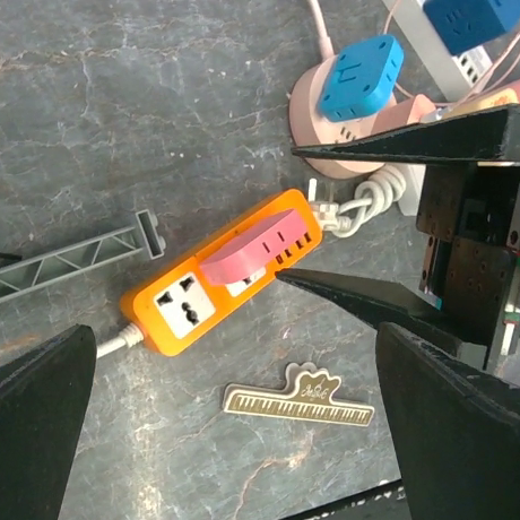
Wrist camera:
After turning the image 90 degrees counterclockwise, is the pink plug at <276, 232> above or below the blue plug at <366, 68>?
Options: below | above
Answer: below
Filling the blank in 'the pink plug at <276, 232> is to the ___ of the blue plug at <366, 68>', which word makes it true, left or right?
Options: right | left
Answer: left
